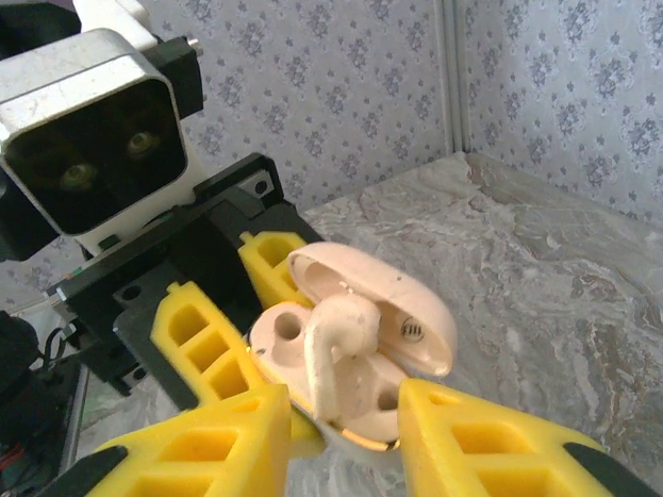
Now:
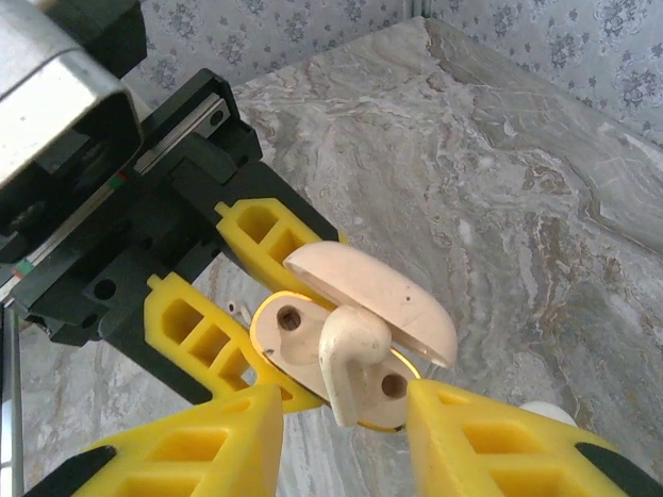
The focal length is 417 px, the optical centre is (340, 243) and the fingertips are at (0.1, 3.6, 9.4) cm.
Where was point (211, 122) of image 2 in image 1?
[256, 189]
